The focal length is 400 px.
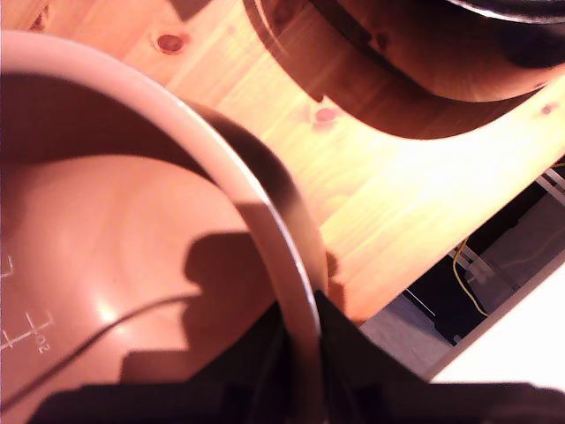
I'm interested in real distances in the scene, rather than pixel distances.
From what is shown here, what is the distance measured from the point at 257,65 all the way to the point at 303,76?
0.134 feet

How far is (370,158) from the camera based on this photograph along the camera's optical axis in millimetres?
336

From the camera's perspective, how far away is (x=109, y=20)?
0.36 m

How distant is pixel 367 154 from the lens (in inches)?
13.21

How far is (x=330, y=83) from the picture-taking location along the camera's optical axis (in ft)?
1.09

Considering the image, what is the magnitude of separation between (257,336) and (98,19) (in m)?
0.37

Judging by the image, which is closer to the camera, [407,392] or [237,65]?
[407,392]

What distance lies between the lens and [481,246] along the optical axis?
94.5 cm

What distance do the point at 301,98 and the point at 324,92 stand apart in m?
0.02

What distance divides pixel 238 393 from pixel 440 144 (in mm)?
304

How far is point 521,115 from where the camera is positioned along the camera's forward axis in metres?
0.31

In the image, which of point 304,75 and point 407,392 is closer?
point 407,392

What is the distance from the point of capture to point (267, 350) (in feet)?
0.30

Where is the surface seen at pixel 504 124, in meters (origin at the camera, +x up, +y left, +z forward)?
(0.068, -0.173, 0.317)

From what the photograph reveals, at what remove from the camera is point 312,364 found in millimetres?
102

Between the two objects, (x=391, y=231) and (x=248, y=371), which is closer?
(x=248, y=371)

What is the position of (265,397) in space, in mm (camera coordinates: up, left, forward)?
(-39, 4, 83)

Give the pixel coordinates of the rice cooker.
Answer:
(530,49)
